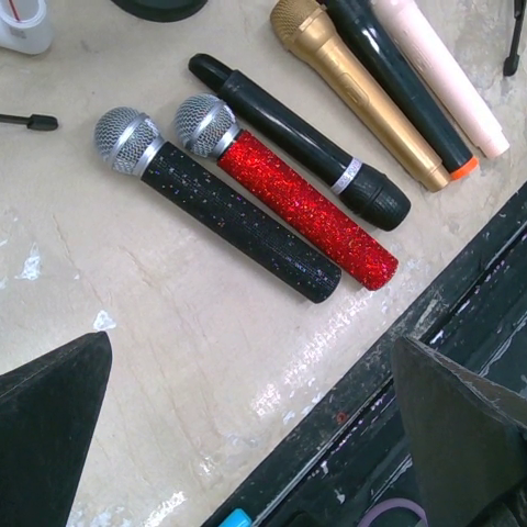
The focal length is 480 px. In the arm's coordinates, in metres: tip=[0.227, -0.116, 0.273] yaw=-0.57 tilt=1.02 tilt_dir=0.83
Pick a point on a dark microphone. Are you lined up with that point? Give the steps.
Dark microphone: pixel (133, 148)
Going straight down, the gripper lands at: (178, 339)
Error right in the image ≈ -0.043 m
Error up in the image ≈ 0.143 m
Image right, in the arm's axes = (cos(yaw), sin(yaw)) = (cos(-0.57), sin(-0.57)) = (0.842, -0.540)
Image up, in the arm's axes = (-sin(yaw), cos(yaw)) = (0.540, 0.842)
Move = error right * image right + error up * image up = -0.043 * (0.842, -0.540) + 0.143 * (0.540, 0.842) = (0.041, 0.144) m
New position = tip + move = (0.227, -0.116) + (0.041, 0.144) = (0.268, 0.028) m
Length of the move = sqrt(0.041^2 + 0.144^2) = 0.150 m
Lined up (within 0.02 m)? 0.150 >= 0.02, so no
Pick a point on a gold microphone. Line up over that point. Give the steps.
Gold microphone: pixel (304, 30)
Going straight down, the gripper lands at: (178, 339)
Error right in the image ≈ 0.097 m
Error up in the image ≈ 0.273 m
Image right, in the arm's axes = (cos(yaw), sin(yaw)) = (cos(-0.57), sin(-0.57)) = (0.842, -0.540)
Image up, in the arm's axes = (-sin(yaw), cos(yaw)) = (0.540, 0.842)
Move = error right * image right + error up * image up = 0.097 * (0.842, -0.540) + 0.273 * (0.540, 0.842) = (0.229, 0.177) m
New position = tip + move = (0.227, -0.116) + (0.229, 0.177) = (0.456, 0.061) m
Length of the move = sqrt(0.229^2 + 0.177^2) = 0.289 m
Lined up already (within 0.02 m)? 0.289 >= 0.02, so no
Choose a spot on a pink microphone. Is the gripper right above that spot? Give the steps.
Pink microphone: pixel (405, 22)
Going straight down, the gripper lands at: (178, 339)
Error right in the image ≈ 0.202 m
Error up in the image ≈ 0.307 m
Image right, in the arm's axes = (cos(yaw), sin(yaw)) = (cos(-0.57), sin(-0.57)) = (0.842, -0.540)
Image up, in the arm's axes = (-sin(yaw), cos(yaw)) = (0.540, 0.842)
Move = error right * image right + error up * image up = 0.202 * (0.842, -0.540) + 0.307 * (0.540, 0.842) = (0.336, 0.149) m
New position = tip + move = (0.227, -0.116) + (0.336, 0.149) = (0.563, 0.033) m
Length of the move = sqrt(0.336^2 + 0.149^2) = 0.368 m
Lined up (within 0.02 m)? 0.368 >= 0.02, so no
